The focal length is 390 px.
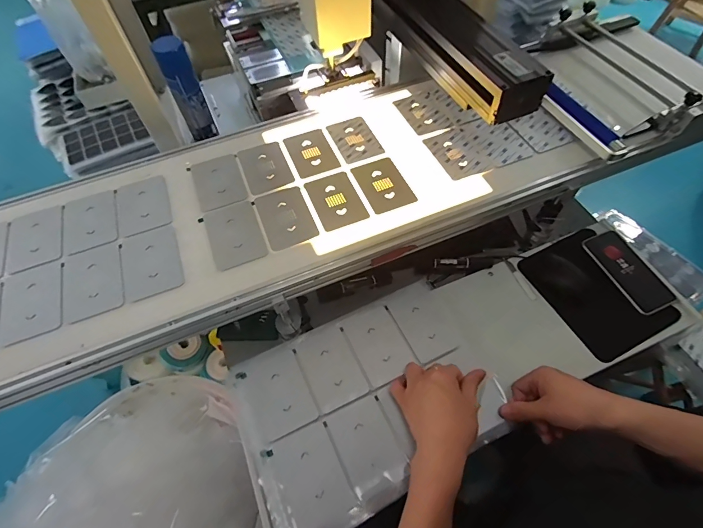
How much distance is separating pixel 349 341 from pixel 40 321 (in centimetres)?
43.1

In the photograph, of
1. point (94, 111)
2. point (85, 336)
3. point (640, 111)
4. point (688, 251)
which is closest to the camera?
point (85, 336)

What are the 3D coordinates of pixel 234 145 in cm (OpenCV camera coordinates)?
(-21.2, -21.5, 70.4)

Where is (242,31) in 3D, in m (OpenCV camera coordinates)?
(-0.300, -0.639, 1.066)

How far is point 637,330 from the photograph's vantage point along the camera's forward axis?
64.2 centimetres

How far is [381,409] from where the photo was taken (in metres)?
0.56

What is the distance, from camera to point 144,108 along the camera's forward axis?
697 mm

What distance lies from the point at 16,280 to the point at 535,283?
833 mm

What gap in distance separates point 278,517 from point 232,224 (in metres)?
0.41

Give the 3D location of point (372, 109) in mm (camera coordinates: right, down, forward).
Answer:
(40, -293, 737)

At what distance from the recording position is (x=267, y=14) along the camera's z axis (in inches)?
38.84

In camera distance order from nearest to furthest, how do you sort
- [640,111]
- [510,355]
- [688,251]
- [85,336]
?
1. [85,336]
2. [510,355]
3. [640,111]
4. [688,251]

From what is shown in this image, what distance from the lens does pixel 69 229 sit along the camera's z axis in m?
0.61

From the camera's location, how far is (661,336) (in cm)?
65.0

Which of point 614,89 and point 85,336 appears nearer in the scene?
point 85,336

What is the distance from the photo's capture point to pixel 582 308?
2.164ft

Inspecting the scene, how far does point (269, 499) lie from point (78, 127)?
1.42m

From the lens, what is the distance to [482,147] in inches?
26.30

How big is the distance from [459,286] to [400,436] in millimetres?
273

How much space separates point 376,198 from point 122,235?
0.40 meters

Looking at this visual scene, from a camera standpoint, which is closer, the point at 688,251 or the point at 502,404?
the point at 502,404

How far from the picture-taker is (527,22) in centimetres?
151.0

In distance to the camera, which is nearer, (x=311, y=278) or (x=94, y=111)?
(x=311, y=278)
